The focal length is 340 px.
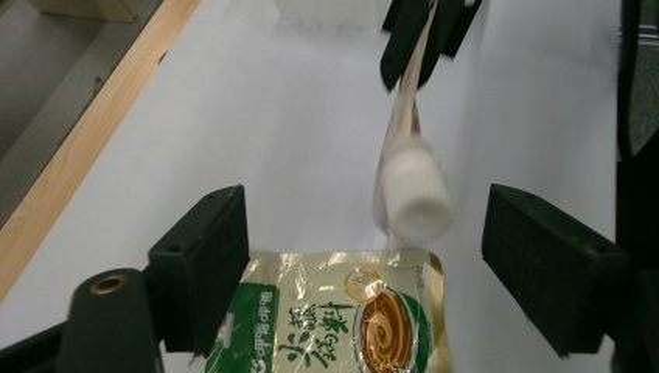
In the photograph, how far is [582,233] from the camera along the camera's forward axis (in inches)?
2.81

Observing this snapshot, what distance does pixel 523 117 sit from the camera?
311 mm

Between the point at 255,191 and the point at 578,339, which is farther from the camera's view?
the point at 255,191

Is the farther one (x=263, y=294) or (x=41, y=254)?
(x=41, y=254)

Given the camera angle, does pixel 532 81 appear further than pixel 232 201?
Yes

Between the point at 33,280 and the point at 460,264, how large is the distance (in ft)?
1.299

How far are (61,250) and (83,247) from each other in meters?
0.024

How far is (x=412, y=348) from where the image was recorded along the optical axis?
23.5cm

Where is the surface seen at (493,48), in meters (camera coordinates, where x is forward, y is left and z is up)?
(0.349, -0.171, 0.143)

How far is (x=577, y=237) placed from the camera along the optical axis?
0.230 feet

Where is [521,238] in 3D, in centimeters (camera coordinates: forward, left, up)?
(8.4, -4.8, -1.3)

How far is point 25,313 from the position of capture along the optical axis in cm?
31.2

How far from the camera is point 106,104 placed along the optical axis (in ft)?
1.432

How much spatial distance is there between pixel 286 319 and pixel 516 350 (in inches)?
6.68

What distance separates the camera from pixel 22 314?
311mm

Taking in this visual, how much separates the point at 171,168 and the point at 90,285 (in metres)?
0.315

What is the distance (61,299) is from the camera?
12.26 inches
